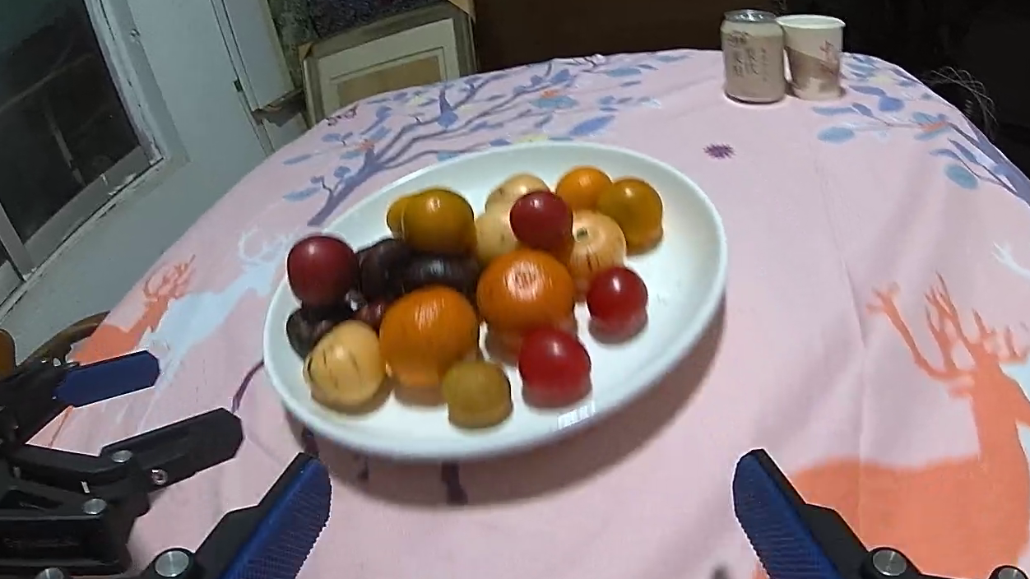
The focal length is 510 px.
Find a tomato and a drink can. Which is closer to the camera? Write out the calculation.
Tomato: at (551, 361), depth ≈ 20.1 cm
Drink can: at (752, 34), depth ≈ 39.8 cm
Comparison: 20.1 < 39.8
Closer to the camera: tomato
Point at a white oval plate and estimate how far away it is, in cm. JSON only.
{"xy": [684, 271], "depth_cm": 25.2}
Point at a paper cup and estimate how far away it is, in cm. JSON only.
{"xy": [811, 38], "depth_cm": 38.6}
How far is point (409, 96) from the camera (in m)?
0.69
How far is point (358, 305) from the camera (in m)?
0.26
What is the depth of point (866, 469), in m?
0.16
